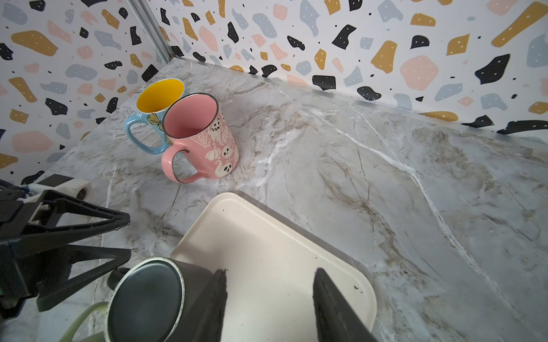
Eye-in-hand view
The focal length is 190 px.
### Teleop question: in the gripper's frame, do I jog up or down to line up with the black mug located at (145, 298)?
down

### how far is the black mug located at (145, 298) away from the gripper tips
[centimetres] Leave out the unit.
16.8

